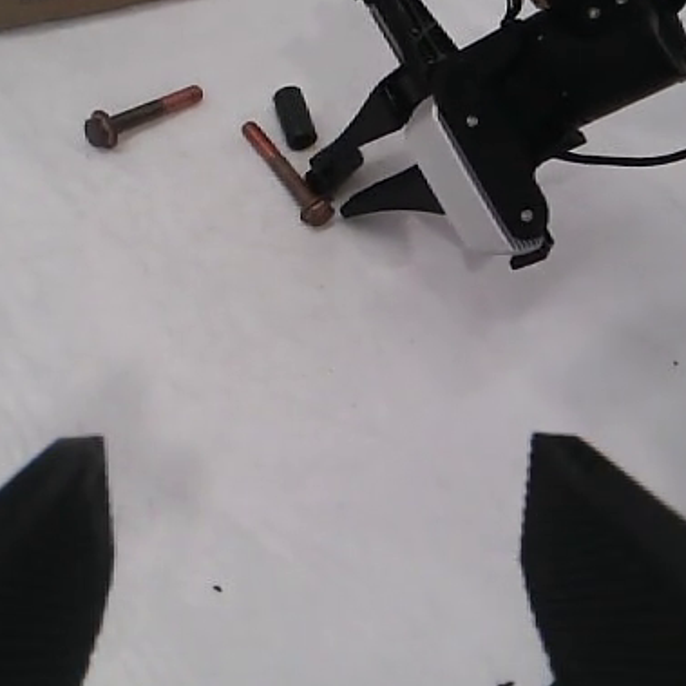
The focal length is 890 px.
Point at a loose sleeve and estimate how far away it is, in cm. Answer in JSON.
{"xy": [297, 114], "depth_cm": 51.7}
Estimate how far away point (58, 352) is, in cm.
42.0
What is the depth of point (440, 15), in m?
0.622
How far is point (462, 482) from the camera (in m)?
0.448
